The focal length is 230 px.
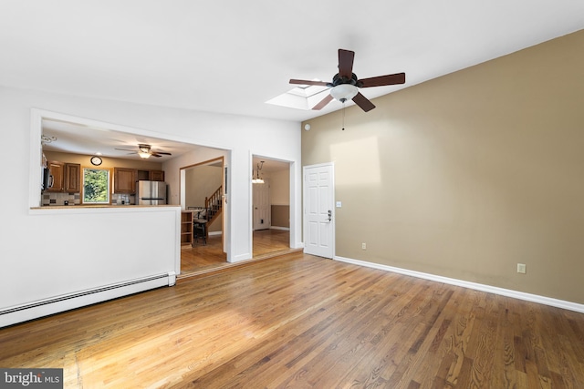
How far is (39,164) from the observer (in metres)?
2.79

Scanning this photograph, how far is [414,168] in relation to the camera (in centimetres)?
418

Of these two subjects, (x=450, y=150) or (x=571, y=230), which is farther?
(x=450, y=150)

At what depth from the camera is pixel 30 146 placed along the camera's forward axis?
2719mm

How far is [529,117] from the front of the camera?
318 centimetres

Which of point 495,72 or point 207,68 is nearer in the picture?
point 207,68

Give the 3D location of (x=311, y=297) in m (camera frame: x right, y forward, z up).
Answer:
(0.27, 3.26, -1.44)

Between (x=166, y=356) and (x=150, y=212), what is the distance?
2.24m

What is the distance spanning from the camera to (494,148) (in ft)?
11.3

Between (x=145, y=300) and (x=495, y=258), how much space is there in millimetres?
5029

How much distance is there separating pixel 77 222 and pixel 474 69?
6057mm

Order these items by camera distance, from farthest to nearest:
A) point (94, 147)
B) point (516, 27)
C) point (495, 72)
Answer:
point (94, 147), point (495, 72), point (516, 27)

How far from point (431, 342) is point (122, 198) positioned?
9.12 meters

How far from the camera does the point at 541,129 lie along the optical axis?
310 centimetres

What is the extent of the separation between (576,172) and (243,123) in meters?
5.14

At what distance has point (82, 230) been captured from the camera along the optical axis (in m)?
3.04

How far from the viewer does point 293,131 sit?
594 cm

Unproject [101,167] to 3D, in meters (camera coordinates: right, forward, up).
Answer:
(-6.02, 7.38, 0.87)

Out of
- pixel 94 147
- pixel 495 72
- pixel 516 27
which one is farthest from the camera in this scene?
pixel 94 147

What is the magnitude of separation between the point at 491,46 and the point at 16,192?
6.10m

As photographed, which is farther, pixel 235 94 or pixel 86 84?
pixel 235 94

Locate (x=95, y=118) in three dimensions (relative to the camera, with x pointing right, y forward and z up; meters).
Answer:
(-2.67, 3.17, 1.03)

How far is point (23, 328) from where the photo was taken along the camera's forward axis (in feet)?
8.21
